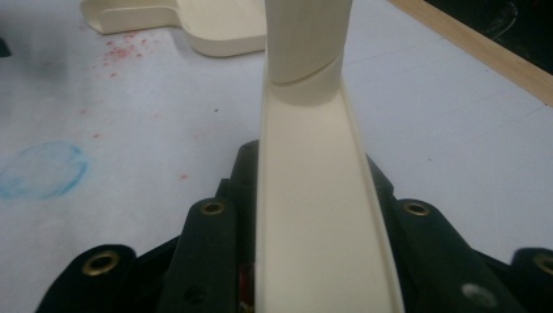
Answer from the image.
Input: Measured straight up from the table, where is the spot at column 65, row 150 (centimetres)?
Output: 0.0 cm
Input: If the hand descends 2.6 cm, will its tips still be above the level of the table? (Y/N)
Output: Y
